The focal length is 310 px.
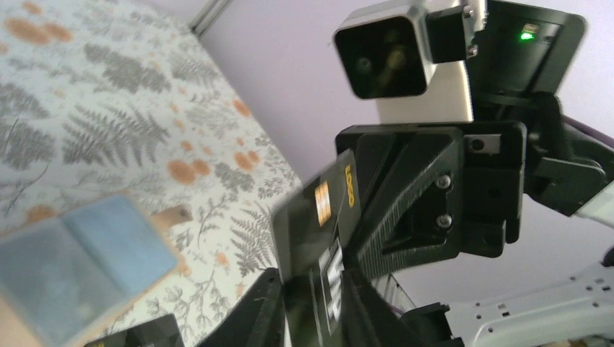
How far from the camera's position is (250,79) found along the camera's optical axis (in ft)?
2.519

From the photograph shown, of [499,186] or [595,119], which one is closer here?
[499,186]

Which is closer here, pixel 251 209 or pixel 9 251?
pixel 9 251

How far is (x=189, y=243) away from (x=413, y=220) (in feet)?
0.945

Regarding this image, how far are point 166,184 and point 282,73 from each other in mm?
441

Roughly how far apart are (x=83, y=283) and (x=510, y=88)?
348mm

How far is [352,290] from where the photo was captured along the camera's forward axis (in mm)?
76

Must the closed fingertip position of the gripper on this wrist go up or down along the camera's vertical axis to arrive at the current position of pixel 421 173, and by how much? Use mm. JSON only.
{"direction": "up", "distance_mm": 34}

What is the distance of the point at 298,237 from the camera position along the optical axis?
0.300 feet

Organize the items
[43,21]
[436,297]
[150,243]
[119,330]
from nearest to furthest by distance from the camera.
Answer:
[119,330]
[150,243]
[43,21]
[436,297]

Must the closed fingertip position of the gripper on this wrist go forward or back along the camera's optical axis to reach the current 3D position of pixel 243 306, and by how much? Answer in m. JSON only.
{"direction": "back", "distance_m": 0.025}

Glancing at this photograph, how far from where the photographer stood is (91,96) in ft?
1.256

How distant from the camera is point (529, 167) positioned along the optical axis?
0.217 m

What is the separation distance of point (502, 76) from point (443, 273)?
613 mm

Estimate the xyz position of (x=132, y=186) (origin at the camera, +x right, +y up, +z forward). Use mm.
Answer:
(-199, -15, 352)

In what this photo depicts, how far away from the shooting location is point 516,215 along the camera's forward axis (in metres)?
0.157

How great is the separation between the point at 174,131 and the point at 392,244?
16.23 inches

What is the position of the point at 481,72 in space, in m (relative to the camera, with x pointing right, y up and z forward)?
(0.112, 0.065, 0.202)

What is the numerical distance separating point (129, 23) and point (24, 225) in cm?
42.6

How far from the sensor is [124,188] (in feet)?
1.125

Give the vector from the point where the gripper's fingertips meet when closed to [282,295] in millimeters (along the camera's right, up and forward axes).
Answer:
(-10, -2, -3)

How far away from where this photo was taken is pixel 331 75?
70.1cm

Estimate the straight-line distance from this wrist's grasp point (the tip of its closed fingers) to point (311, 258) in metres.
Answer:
0.008

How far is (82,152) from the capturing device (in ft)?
1.079

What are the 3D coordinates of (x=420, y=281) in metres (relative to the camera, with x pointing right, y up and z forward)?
(0.261, -0.255, 0.728)

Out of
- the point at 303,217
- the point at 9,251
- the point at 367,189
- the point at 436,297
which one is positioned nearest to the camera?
the point at 303,217

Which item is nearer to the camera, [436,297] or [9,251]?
[9,251]
